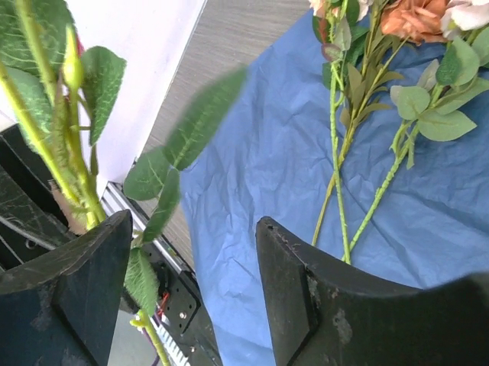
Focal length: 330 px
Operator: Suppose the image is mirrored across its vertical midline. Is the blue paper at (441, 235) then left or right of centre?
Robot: left
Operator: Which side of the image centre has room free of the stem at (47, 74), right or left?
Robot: right
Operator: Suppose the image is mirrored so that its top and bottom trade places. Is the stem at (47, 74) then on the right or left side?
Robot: left
